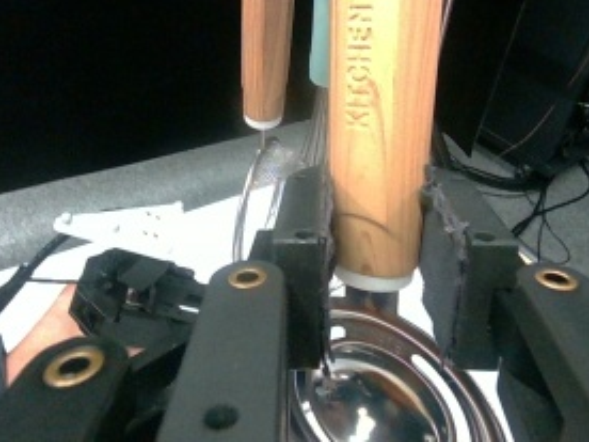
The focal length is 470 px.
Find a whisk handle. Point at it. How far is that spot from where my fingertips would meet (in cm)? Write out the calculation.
Where the fingertips would meet: pixel (364, 212), depth ≈ 11.2 cm
Whisk handle: pixel (265, 26), depth ≈ 15.6 cm
Forward = object depth − fingertip depth = 15.6 − 11.2 = 4.4 cm
Right of the fingertips ≈ -3.0 cm
Down from the fingertips ≈ -6.0 cm
Distance = √(forward² + right² + down²) = √(4.4² + (-3.0)² + (-6.0)²) = 8.0 cm
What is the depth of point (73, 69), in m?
1.235
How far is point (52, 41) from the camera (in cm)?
117.2
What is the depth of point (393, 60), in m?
0.090
